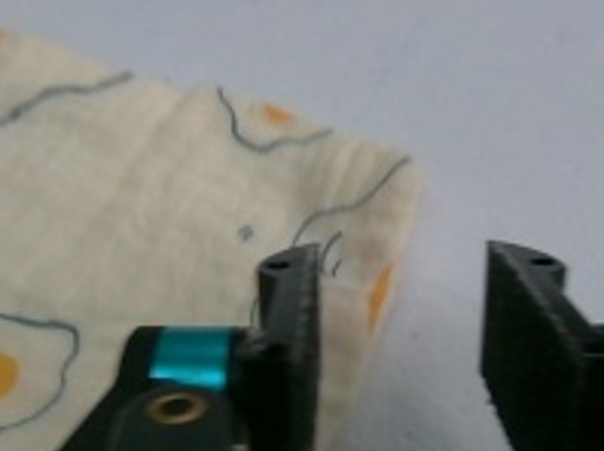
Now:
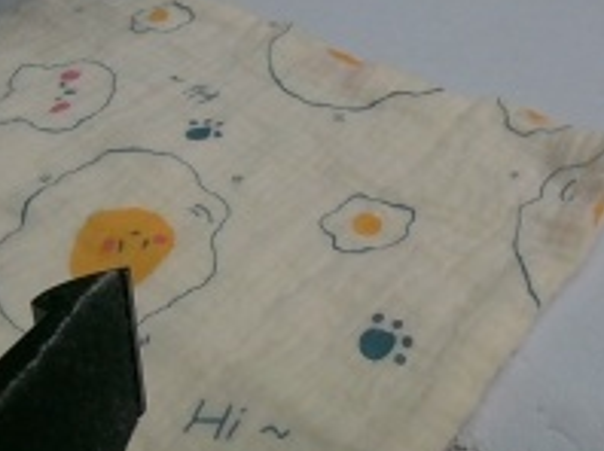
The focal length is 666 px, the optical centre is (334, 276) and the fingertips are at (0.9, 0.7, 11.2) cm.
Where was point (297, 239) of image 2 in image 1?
out of view
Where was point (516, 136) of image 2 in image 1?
[250, 153]
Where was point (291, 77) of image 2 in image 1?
out of view
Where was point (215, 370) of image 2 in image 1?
out of view
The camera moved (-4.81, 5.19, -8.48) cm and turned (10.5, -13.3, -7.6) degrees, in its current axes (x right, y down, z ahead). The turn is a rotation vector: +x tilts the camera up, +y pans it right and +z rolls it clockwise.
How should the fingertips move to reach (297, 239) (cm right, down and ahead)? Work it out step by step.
Match in image 1: out of view, so can't triangulate
Depth by eye ≈ 21.1 cm
Right of the camera = (x − centre x) × depth / focal length = (297 − 334) × 21.1 / 666 = -1.2 cm
Down from the camera = (y − centre y) × depth / focal length = (239 − 276) × 21.1 / 666 = -1.2 cm
Offset = (right, down, depth) − fingertips = (-1.2, -1.2, 21.1) − (0.9, 0.7, 11.2) = (-2.1, -1.9, 9.9) cm
Between the fingers? no
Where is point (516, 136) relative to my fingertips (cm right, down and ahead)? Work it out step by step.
Match in image 1: (250, 153)
Lens distortion: small
With the camera's turn undone = (250, 153) rotated by (-10.5, 13.3, 7.6) degrees = (414, 277)
Shift in y = 277 − 136 = 141 px
Pixels from centre = 277 − 276 = 1 px
Depth = (focal length × move down − pixels from centre × move ahead) / shift = (666 × 5.19 − 1 × (-8.48)) / 141 = (3456.54 − (-8.48)) / 141 = 3465.02 / 141 = 24.6 cm
Right of the camera = (x − centre x) × depth / focal length = (516 − 334) × 24.6 / 666 = 6.7 cm
Down from the camera = (y − centre y) × depth / focal length = (136 − 276) × 24.6 / 666 = -5.2 cm
Offset = (right, down, depth) − fingertips = (6.7, -5.2, 24.6) − (0.9, 0.7, 11.2) = (5.8, -5.9, 13.4) cm
Between the fingers? no
